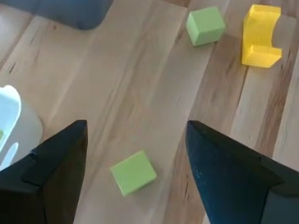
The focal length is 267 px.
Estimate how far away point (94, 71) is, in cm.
31.1
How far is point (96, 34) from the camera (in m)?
0.329
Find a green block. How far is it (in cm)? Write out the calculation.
Position in the image: (133, 172)
Opposite edges: (116, 182), (151, 164)
Apparent span = √((151 - 116)² + (182 - 164)²) = 39 px
True span ≈ 3.7 cm
Distance from the camera = focal length · true span / apparent span = 267 · 3.7 / 39 = 25.3 cm
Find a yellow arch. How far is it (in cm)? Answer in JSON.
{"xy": [260, 36], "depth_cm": 29.7}
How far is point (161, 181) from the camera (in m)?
0.263
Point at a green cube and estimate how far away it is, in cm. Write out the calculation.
Position in the image: (205, 25)
Opposite edges: (186, 30), (224, 21)
Apparent span = √((224 - 186)² + (30 - 21)²) = 39 px
True span ≈ 4.2 cm
Distance from the camera = focal length · true span / apparent span = 267 · 4.2 / 39 = 28.8 cm
